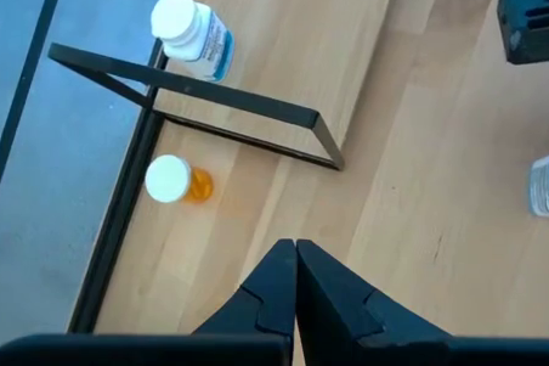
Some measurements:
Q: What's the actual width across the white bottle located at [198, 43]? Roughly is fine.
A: 2 inches
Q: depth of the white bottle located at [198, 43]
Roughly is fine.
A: 13 inches
